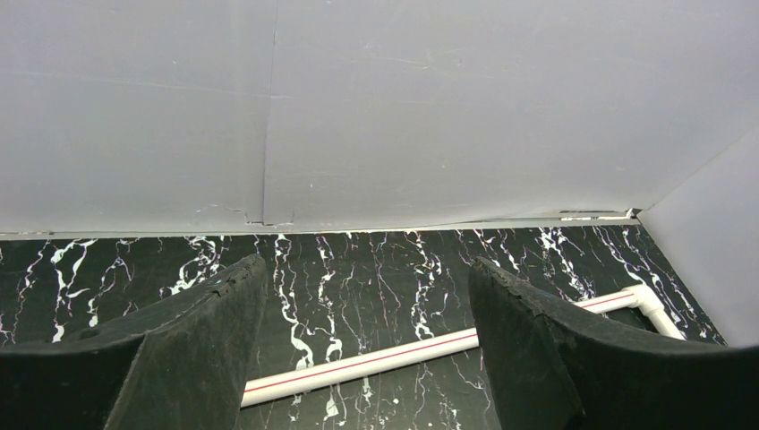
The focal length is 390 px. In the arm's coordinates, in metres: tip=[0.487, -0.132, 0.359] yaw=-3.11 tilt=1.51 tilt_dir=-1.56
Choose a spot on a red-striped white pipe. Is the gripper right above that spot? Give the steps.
Red-striped white pipe: at (267, 389)
Going straight down, the gripper lands at: (296, 418)
Gap right in the image ~ -0.036 m
Gap up in the image ~ 0.024 m
Image right, in the arm's axes = (cos(yaw), sin(yaw)) = (cos(-3.11), sin(-3.11)) = (-1.000, -0.032)
Image up, in the arm's axes = (-sin(yaw), cos(yaw)) = (0.032, -1.000)
Move = gap right * image right + gap up * image up = -0.036 * (-1.000, -0.032) + 0.024 * (0.032, -1.000) = (0.037, -0.023) m
New position = tip + move = (0.487, -0.132) + (0.037, -0.023) = (0.524, -0.155) m
Distance to move = sqrt(0.037**2 + (-0.023)**2) = 0.044 m
Lined up (within 0.02 m)? 0.044 >= 0.02, so no
